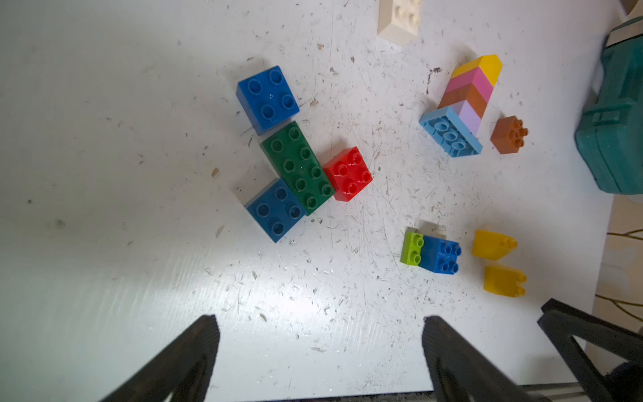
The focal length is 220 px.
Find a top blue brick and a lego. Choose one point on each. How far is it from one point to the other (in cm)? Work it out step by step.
Top blue brick: at (264, 94), depth ≈ 15.1 cm
Lego: at (286, 148), depth ≈ 16.8 cm
Difference across the image ≈ 3.3 cm
Depth difference = 16.8 − 15.1 = 1.7 cm
Straight-line distance = √(difference across the image² + depth difference²) = √(3.3² + 1.7²) = 3.7 cm
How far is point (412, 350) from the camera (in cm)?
24.9
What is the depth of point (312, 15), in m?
0.180
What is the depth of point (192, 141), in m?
0.150
